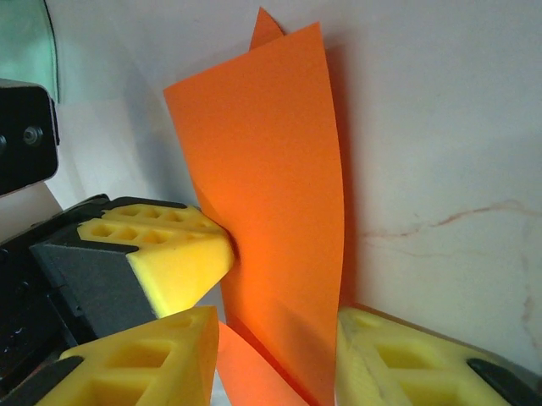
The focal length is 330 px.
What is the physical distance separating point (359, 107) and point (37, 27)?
17.05 inches

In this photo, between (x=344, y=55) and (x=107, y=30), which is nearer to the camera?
(x=344, y=55)

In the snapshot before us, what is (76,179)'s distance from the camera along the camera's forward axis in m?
0.621

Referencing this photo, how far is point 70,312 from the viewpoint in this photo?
14.4 centimetres

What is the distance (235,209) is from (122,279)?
5.0cm

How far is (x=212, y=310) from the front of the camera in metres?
0.089

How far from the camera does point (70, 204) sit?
2.043ft

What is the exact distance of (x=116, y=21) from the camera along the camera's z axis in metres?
0.191

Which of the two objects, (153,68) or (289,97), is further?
(153,68)

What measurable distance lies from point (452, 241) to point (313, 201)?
3.5 centimetres

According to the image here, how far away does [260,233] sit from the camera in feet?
0.380

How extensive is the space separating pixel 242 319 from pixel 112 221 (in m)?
0.072

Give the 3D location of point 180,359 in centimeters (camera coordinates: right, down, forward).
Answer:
(-1.7, 3.0, 6.4)

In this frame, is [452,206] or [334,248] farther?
[334,248]

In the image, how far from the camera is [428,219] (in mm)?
70

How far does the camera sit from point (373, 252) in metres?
0.085

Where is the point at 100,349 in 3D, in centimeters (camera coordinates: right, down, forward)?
(-3.4, 3.0, 6.7)

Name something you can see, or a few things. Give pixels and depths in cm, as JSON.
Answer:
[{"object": "upright paper", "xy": [271, 194], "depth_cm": 10.3}]
